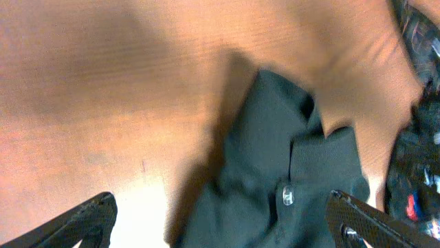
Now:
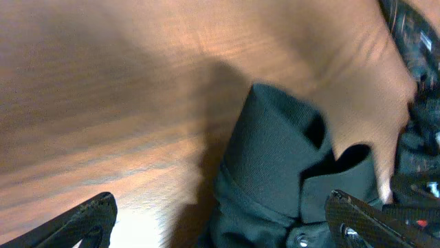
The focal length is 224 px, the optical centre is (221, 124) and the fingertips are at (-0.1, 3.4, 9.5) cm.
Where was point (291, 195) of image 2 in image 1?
[282, 156]
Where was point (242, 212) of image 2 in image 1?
[242, 166]
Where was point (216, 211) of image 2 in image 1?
[222, 165]
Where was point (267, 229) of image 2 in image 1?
[261, 180]
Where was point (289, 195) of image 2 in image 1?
[280, 156]
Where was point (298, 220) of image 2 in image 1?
[286, 176]
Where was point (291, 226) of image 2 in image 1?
[280, 181]
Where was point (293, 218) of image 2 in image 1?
[282, 174]
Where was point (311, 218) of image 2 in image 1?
[295, 174]
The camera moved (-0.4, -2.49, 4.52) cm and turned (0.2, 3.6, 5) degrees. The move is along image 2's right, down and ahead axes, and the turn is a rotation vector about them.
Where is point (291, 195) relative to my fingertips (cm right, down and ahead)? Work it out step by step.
Match in image 1: (282, 156)
Lens distortion: small
With the camera's turn undone = (282, 156) rotated by (-0.2, -3.6, -5) degrees = (270, 152)
Parallax in y = 152 - 195 = -43 px
Pixels from centre = 152 - 124 = 28 px
Depth = (focal length × move down - pixels from centre × move ahead) / parallax = (224 × (-2.49) - 28 × 4.52) / (-43) = (-557.76 - 126.56) / (-43) = -684.32 / (-43) = 15.9 cm
Right of the camera = (x - centre x) × depth / focal length = (291 - 221) × 15.9 / 224 = 5.0 cm
Down from the camera = (y - centre y) × depth / focal length = (195 - 124) × 15.9 / 224 = 5.0 cm
From the fingertips = (right, down, depth) - fingertips = (5.0, 5.0, 15.9) - (-0.1, 3.4, 9.5) = (5.1, 1.6, 6.4) cm
Is that point where the fingertips would close? no
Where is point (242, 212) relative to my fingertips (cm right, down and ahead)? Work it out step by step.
Match in image 1: (242, 166)
Lens distortion: small
With the camera's turn undone = (242, 166) rotated by (-0.2, -3.6, -5) degrees = (231, 165)
Parallax in y = 165 - 212 = -47 px
Pixels from centre = 165 - 124 = 41 px
Depth = (focal length × move down - pixels from centre × move ahead) / parallax = (224 × (-2.49) - 41 × 4.52) / (-47) = (-557.76 - 185.32) / (-47) = -743.08 / (-47) = 15.8 cm
Right of the camera = (x - centre x) × depth / focal length = (242 - 221) × 15.8 / 224 = 1.5 cm
Down from the camera = (y - centre y) × depth / focal length = (212 - 124) × 15.8 / 224 = 6.2 cm
From the fingertips = (right, down, depth) - fingertips = (1.5, 6.2, 15.8) - (-0.1, 3.4, 9.5) = (1.6, 2.8, 6.3) cm
Is that point where the fingertips would close? no
